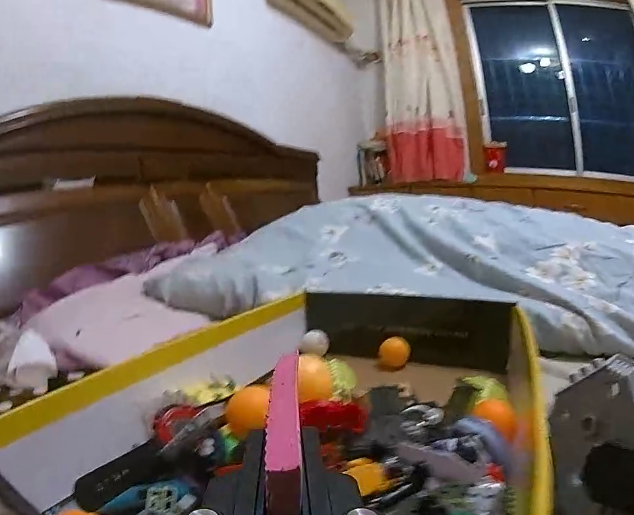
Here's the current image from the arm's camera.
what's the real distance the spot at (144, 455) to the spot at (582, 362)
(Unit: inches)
approximately 21.8 inches
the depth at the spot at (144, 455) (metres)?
approximately 0.196 metres
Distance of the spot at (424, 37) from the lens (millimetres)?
approximately 2475 millimetres
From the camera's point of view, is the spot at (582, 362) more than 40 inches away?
nope
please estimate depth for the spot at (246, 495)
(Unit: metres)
approximately 0.078 metres
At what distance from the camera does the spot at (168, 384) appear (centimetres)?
approximately 35.7 centimetres
